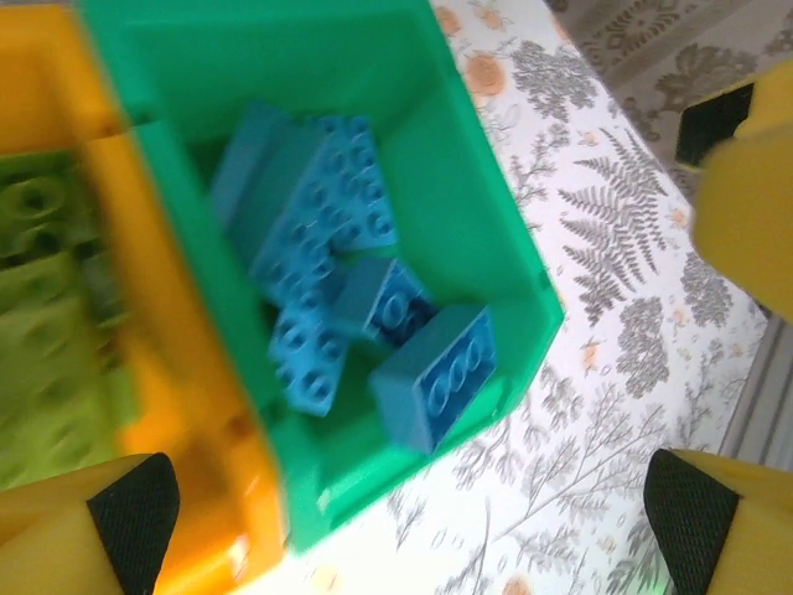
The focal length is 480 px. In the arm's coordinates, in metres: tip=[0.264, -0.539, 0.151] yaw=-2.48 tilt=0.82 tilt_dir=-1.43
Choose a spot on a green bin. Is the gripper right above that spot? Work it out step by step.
Green bin: at (483, 161)
Spot straight below the gripper: (324, 456)
Error right in the picture ≈ 0.059 m
Error up in the picture ≈ 0.105 m
Picture right, in the arm's axes = (cos(yaw), sin(yaw)) = (cos(-2.48), sin(-2.48)) = (-0.789, -0.614)
Picture up, in the arm's axes = (-sin(yaw), cos(yaw)) = (0.614, -0.789)
Move = error right × picture right + error up × picture up = 0.059 × (-0.789, -0.614) + 0.105 × (0.614, -0.789) = (0.018, -0.119) m
Target = tip + move = (0.264, -0.539) + (0.018, -0.119) = (0.282, -0.658) m
Length of the move = √(0.018² + (-0.119)²) = 0.120 m
Lined up (within 0.02 m)? 0.120 ≥ 0.02, so no
